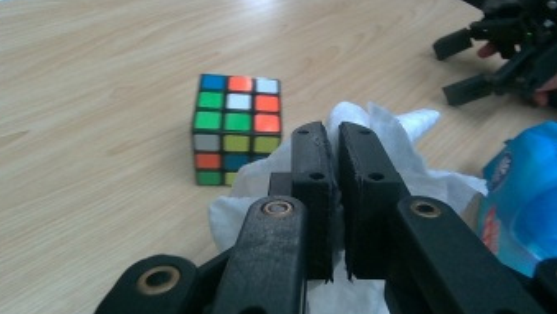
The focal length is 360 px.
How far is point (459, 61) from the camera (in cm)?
42.0
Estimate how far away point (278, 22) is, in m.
0.415
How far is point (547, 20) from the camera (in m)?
0.314
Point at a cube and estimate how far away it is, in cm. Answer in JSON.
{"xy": [237, 120], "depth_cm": 22.3}
